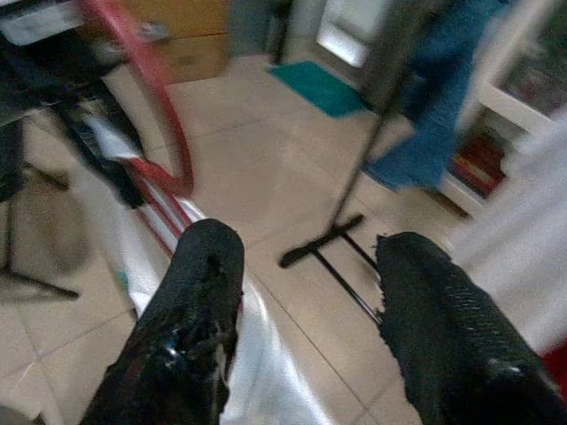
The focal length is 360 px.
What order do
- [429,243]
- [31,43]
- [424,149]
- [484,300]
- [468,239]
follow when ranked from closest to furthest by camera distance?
[484,300] < [429,243] < [31,43] < [424,149] < [468,239]

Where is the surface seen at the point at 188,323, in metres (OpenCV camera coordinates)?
(-0.016, 0.020, 0.062)

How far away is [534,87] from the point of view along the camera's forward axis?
3.674 ft

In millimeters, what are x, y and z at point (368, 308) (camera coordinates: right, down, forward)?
(252, 288, 1042)

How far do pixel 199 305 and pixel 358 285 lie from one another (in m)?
1.08

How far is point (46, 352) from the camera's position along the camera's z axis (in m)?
0.86

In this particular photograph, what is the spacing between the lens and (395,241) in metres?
0.10

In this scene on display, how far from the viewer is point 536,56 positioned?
3.585ft

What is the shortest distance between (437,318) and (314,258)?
42.44 inches

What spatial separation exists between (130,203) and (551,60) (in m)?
1.34

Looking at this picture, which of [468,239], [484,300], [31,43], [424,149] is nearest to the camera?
[484,300]

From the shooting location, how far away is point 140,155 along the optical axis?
0.671 ft

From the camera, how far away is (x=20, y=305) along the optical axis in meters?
0.91

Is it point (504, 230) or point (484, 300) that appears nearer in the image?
point (484, 300)

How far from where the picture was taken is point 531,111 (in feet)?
3.42

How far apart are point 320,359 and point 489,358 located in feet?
3.11

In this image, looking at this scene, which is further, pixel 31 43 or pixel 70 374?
pixel 70 374

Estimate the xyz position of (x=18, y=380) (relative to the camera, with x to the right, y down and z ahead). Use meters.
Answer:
(-0.602, 0.390, 0.822)

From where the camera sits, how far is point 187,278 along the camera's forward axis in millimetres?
71

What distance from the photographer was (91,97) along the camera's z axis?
0.655 feet

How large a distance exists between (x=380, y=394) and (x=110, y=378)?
0.99 meters

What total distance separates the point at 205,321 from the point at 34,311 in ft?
3.51

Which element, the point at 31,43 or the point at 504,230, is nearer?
the point at 31,43
